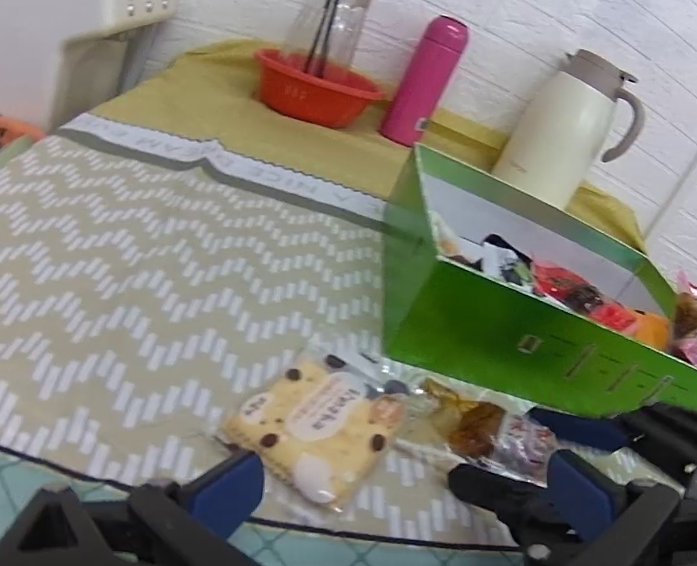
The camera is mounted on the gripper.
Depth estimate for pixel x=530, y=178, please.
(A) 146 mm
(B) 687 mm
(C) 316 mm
(B) 687 mm
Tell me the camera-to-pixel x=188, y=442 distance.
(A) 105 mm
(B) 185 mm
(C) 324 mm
(B) 185 mm
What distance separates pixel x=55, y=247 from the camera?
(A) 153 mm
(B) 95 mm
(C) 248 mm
(C) 248 mm
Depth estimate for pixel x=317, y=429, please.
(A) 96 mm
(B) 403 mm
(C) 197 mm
(C) 197 mm
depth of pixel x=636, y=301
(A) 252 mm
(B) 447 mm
(B) 447 mm
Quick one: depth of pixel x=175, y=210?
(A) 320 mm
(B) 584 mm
(A) 320 mm
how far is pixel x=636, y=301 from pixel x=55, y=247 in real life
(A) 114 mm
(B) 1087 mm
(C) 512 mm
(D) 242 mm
(C) 512 mm
